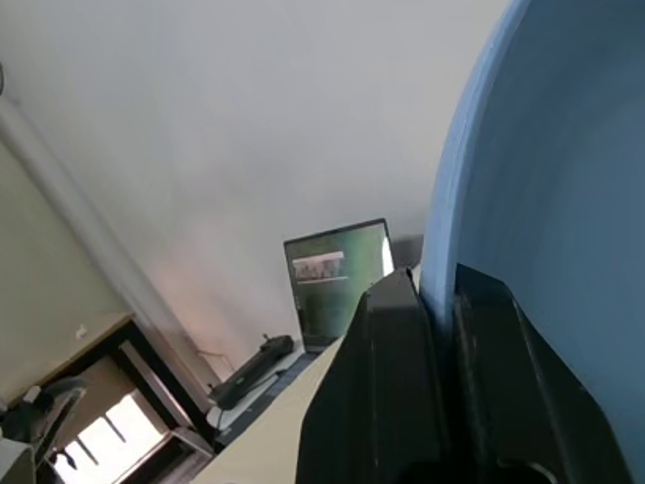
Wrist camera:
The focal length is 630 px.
I need the actual distance from point (354, 261) to point (351, 87), not the on-screen one. Report lengths in mm. Answer in JSON. Answer: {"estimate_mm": 255}
Range to point (354, 261)? Report lengths in mm. Answer in JSON. Answer: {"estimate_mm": 938}
Distance of point (584, 250) from the lens? Report lengths in mm. Answer in JSON. Answer: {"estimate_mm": 131}
Checking: how far is point (351, 87) from my camera right now? Report lengths in mm. Answer in JSON. Answer: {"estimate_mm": 858}
